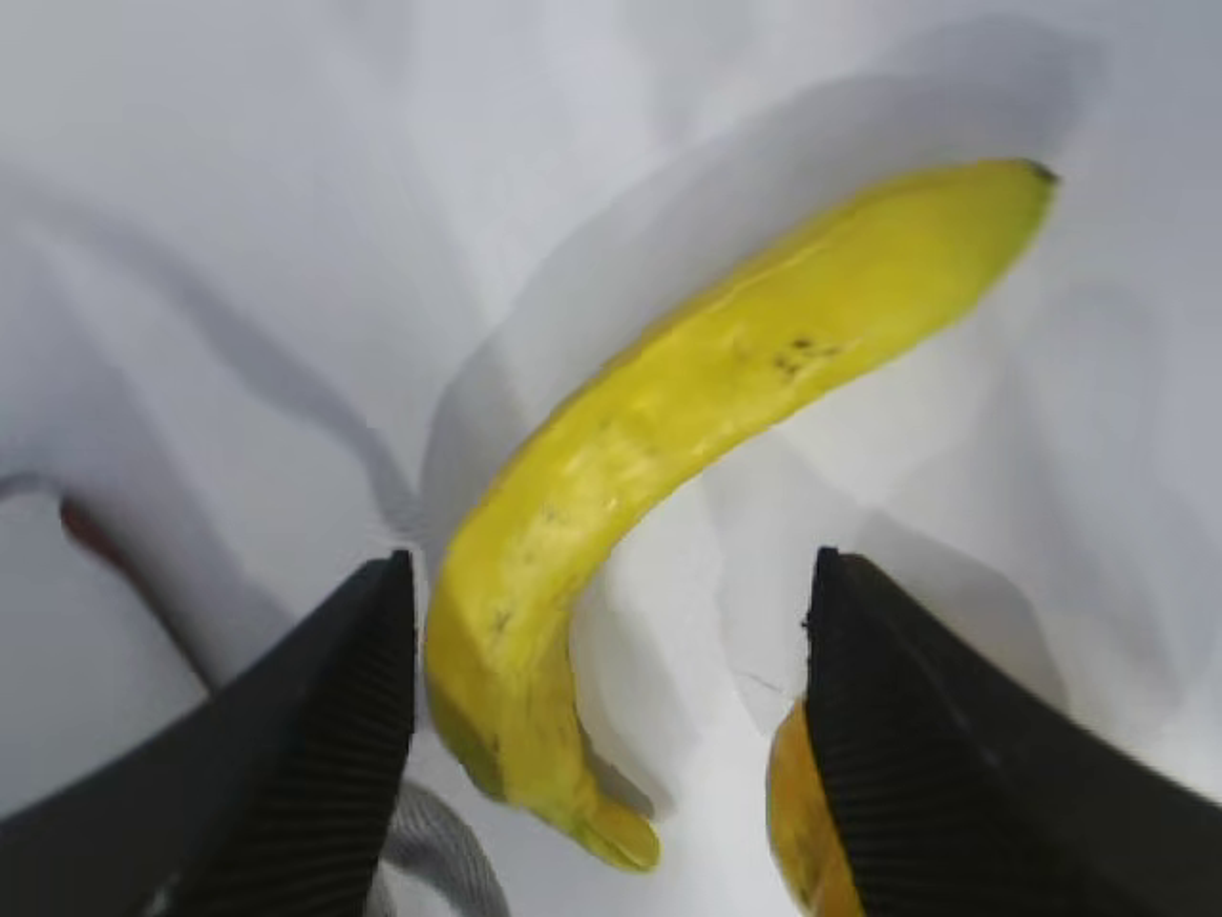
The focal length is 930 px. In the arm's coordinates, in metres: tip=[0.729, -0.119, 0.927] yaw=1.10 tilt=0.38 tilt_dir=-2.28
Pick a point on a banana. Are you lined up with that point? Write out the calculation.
Banana: pixel (709, 404)
Spot straight below the gripper: (735, 431)
Error right in the picture ≈ -0.005 m
Error up in the picture ≈ 0.005 m
Picture right, in the arm's axes = (cos(yaw), sin(yaw)) = (cos(1.10), sin(1.10)) = (0.454, 0.891)
Picture up, in the arm's axes = (-sin(yaw), cos(yaw)) = (-0.891, 0.454)
Move = error right × picture right + error up × picture up = -0.005 × (0.454, 0.891) + 0.005 × (-0.891, 0.454) = (-0.007, -0.002) m
New position = tip + move = (0.729, -0.119) + (-0.007, -0.002) = (0.722, -0.121) m
Length of the move = √((-0.007)² + (-0.002)²) = 0.007 m
Lined up (within 0.02 m)? 0.007 < 0.02, so yes
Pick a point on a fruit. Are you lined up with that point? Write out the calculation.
Fruit: pixel (795, 820)
Spot straight below the gripper: (735, 431)
Error right in the picture ≈ 0.019 m
Error up in the picture ≈ -0.075 m
Picture right, in the arm's axes = (cos(yaw), sin(yaw)) = (cos(1.10), sin(1.10)) = (0.454, 0.891)
Picture up, in the arm's axes = (-sin(yaw), cos(yaw)) = (-0.891, 0.454)
Move = error right × picture right + error up × picture up = 0.019 × (0.454, 0.891) + (-0.075) × (-0.891, 0.454) = (0.075, -0.017) m
New position = tip + move = (0.729, -0.119) + (0.075, -0.017) = (0.804, -0.136) m
Length of the move = √(0.075² + (-0.017)²) = 0.077 m
Lined up (within 0.02 m)? 0.077 ≥ 0.02, so no
